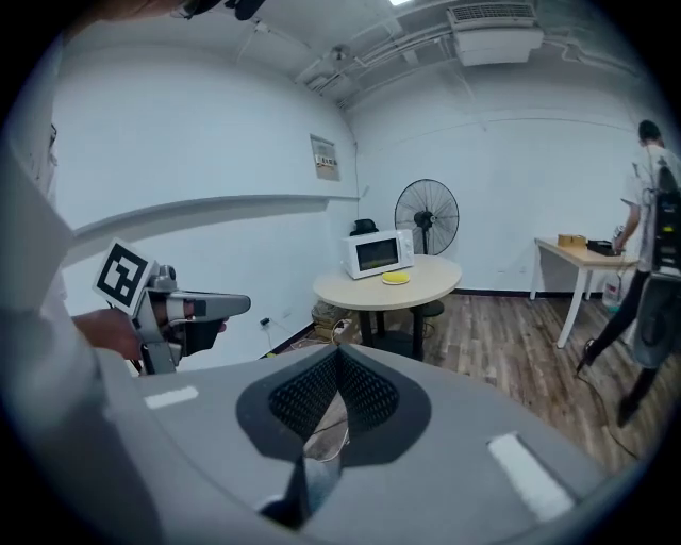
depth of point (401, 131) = 6 ft.
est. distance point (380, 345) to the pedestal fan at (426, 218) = 4 ft.
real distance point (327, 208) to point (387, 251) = 4 ft.
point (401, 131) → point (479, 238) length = 6 ft.
